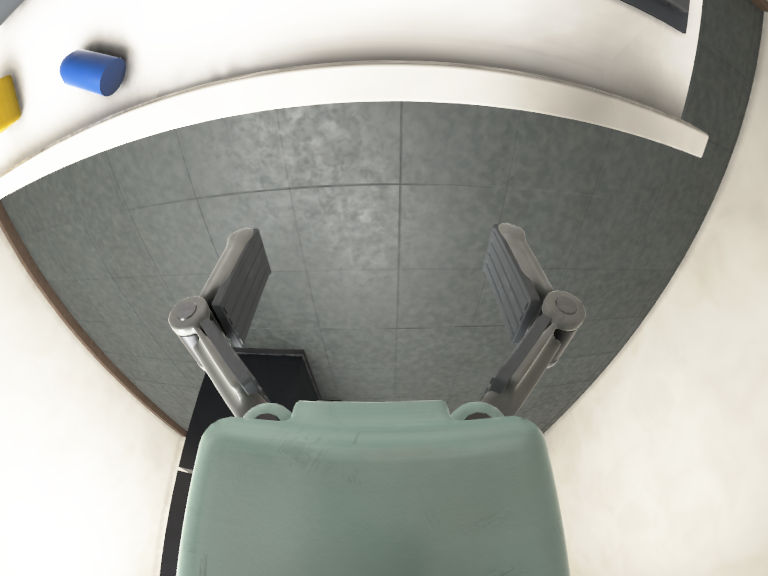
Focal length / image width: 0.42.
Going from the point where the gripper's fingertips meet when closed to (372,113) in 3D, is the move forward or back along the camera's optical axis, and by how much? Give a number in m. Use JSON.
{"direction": "forward", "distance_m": 0.834}

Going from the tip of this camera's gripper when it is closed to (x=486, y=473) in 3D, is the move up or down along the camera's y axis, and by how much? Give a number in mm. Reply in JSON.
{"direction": "down", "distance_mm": 49}

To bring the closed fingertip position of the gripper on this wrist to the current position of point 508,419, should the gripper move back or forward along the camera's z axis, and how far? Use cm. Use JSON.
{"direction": "back", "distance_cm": 7.9}

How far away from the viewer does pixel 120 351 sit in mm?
2008

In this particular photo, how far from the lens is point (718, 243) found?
3.559 feet

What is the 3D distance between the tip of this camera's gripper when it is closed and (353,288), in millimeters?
1405

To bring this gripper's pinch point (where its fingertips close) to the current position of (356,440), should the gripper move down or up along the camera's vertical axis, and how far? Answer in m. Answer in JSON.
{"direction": "down", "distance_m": 0.045}

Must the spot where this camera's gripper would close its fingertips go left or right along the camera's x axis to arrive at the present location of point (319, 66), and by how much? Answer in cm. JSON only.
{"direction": "left", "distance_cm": 2.8}

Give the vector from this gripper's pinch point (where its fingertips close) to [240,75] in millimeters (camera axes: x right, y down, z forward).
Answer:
(-79, -104, 10)

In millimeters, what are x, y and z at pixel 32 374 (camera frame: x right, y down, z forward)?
(-2546, 627, 1275)

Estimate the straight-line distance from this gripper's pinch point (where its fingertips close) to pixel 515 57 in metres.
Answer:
0.14

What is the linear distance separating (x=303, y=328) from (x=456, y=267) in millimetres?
889

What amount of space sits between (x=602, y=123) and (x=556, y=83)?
1.56 inches

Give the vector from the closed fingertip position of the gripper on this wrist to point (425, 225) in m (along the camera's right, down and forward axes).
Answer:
(0.172, -0.236, 1.154)

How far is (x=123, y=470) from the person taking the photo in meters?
2.06

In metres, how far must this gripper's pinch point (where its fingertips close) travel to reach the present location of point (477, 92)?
0.09

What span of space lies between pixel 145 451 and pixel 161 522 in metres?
0.93

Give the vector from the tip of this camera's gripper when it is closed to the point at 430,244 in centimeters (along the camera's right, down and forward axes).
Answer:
(20.1, -16.7, 122.1)

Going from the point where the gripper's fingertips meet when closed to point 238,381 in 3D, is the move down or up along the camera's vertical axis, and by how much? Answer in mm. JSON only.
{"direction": "down", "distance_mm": 42}

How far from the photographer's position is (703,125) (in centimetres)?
82.6
